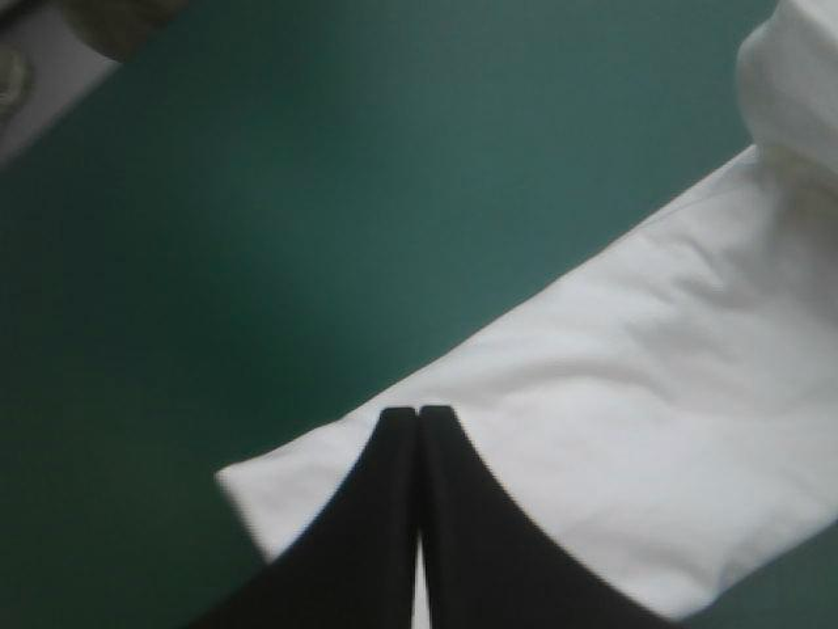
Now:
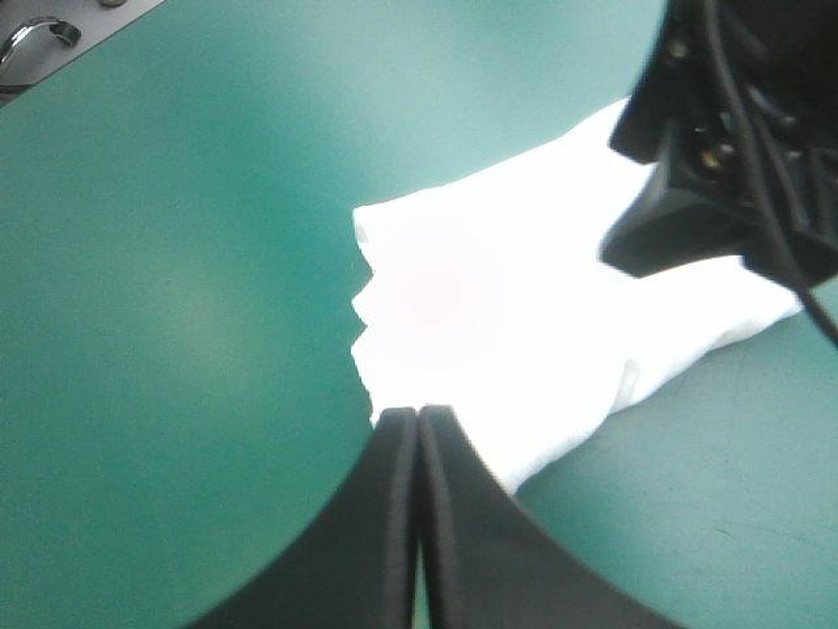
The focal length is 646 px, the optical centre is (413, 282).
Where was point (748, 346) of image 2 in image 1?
[763, 591]
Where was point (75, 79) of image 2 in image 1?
out of view
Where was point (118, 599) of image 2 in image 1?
out of view
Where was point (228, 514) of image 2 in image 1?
out of view
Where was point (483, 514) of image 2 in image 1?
on the gripper
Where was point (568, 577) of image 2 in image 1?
on the gripper
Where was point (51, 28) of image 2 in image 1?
out of view
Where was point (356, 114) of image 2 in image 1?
[201, 323]
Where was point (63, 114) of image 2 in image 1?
out of view
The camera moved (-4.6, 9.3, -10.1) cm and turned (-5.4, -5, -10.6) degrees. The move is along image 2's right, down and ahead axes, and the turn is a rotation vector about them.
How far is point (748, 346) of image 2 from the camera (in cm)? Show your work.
Match in image 1: (763, 591)
Lens distortion: small
With the camera's turn undone = (763, 591) rotated by (5.4, 5, 10.6) degrees = (762, 595)
Parallax in y = 595 - 346 = 249 px
Pixels from centre = 595 - 282 = 313 px
Depth = (focal length · move down - pixels from centre · move ahead) / parallax = (646 · 9.3 - 313 · (-10.1)) / 249 = (6007.8 - (-3161.3)) / 249 = 9169.1 / 249 = 36.8 cm
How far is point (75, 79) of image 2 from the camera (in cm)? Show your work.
Match in image 1: out of view, so can't triangulate
Depth ≈ 56.4 cm
